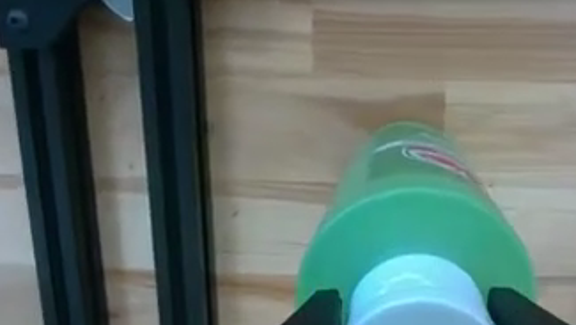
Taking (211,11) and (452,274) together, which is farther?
(211,11)

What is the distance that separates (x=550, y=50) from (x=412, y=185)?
14.4cm

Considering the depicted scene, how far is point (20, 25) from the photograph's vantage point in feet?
0.791

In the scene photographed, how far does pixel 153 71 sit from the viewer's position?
24.1cm

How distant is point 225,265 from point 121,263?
0.049m

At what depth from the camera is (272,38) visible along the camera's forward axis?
247 mm

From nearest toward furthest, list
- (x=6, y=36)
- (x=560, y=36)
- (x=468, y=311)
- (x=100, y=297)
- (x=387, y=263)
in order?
(x=468, y=311)
(x=387, y=263)
(x=560, y=36)
(x=6, y=36)
(x=100, y=297)

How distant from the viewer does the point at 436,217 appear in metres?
0.108

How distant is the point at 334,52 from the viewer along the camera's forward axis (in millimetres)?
242

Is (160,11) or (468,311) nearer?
(468,311)

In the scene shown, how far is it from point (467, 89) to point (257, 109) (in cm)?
8.9

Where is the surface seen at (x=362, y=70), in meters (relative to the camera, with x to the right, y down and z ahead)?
(0.032, -0.038, 0.241)

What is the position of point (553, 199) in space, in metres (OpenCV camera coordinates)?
(0.113, 0.015, 0.231)

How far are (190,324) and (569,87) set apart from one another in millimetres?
193

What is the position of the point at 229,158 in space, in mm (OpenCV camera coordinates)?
(-25, -1, 260)

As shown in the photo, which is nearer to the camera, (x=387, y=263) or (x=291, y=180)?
(x=387, y=263)

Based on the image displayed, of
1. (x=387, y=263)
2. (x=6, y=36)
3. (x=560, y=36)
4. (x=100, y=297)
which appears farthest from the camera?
(x=100, y=297)

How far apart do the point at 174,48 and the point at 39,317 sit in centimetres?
15.3

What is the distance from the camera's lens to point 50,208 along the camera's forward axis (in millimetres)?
263

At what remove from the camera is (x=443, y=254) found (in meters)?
0.107

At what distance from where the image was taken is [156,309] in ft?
0.907

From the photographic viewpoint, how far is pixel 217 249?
268 mm

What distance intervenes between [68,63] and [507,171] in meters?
0.189
